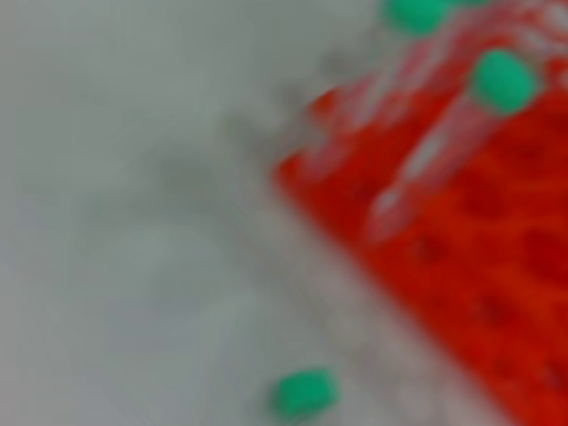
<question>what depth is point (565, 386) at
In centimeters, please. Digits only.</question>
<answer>32.9</answer>
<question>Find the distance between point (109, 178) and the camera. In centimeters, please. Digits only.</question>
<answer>33.6</answer>
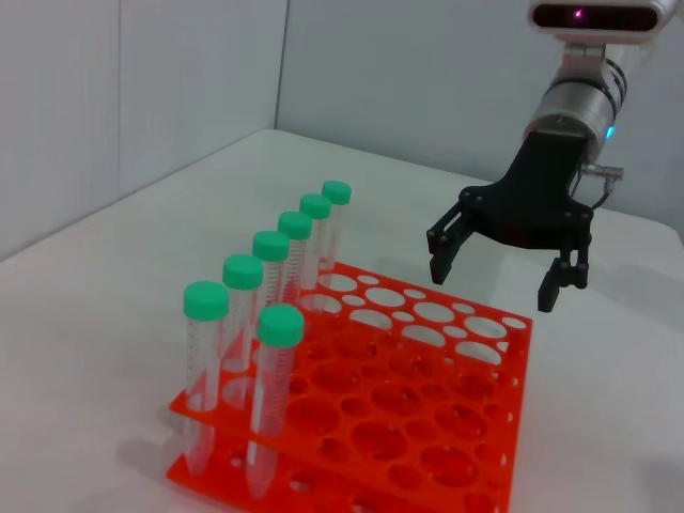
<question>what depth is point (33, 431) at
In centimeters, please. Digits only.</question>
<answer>36.4</answer>
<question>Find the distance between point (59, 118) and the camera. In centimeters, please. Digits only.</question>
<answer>52.8</answer>
